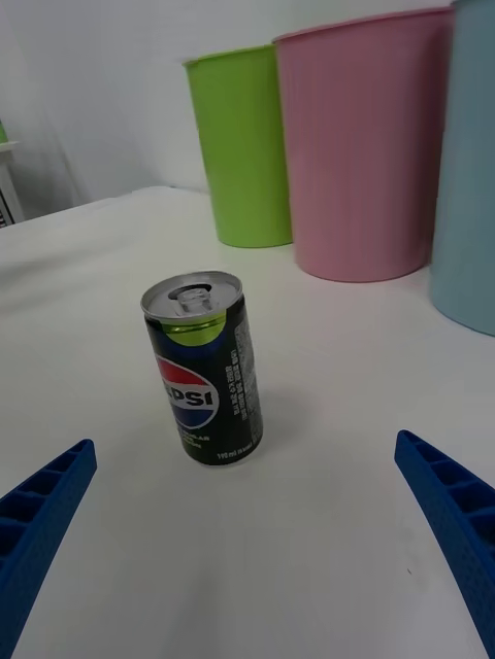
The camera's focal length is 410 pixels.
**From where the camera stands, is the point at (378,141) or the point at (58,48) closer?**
the point at (378,141)

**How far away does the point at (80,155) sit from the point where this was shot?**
1293 mm

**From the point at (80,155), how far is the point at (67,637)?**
1396 mm

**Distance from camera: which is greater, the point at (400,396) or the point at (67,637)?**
the point at (400,396)

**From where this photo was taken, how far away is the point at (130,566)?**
195 mm

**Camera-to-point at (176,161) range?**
873 mm

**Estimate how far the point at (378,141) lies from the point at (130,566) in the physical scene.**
358 mm

